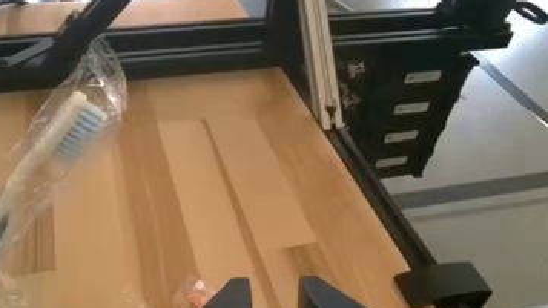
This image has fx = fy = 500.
**Question:** How far is the fingertip position from the toothbrush at pixel <79, 123>, in centimeters? Roughly is fine. Leave out the unit.
**Answer:** 11

